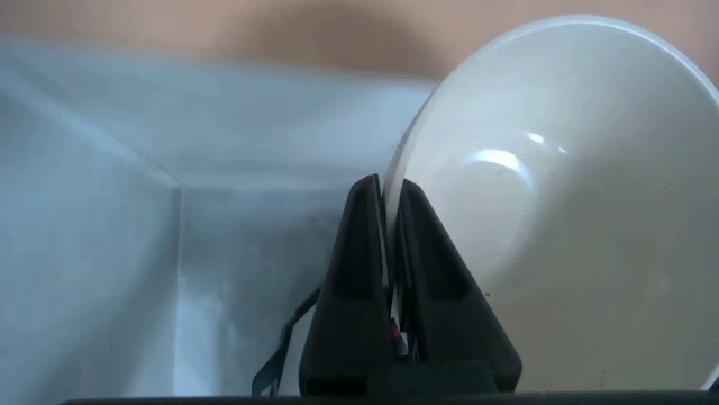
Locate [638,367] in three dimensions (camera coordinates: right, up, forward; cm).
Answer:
(11.1, -6.3, 14.3)

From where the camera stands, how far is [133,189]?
0.560 metres

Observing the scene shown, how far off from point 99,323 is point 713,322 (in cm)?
59.0

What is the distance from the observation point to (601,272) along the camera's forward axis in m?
0.165

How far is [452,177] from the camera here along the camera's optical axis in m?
0.161

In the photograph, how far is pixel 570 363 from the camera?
152 millimetres

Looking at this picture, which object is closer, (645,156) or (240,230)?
(645,156)

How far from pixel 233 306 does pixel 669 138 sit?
932 mm

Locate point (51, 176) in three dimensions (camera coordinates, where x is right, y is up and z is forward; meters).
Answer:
(-0.289, 0.029, 0.342)

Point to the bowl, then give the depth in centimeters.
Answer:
(563, 203), 17.1 centimeters

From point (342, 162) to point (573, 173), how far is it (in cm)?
42.3

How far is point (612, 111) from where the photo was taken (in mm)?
149

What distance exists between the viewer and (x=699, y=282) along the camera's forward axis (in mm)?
140

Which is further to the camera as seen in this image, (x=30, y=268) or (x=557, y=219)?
(x=30, y=268)

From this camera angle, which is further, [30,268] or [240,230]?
[240,230]

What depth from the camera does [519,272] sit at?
6.83 inches

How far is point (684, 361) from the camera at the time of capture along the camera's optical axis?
135 mm

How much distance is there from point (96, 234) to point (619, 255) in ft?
1.739
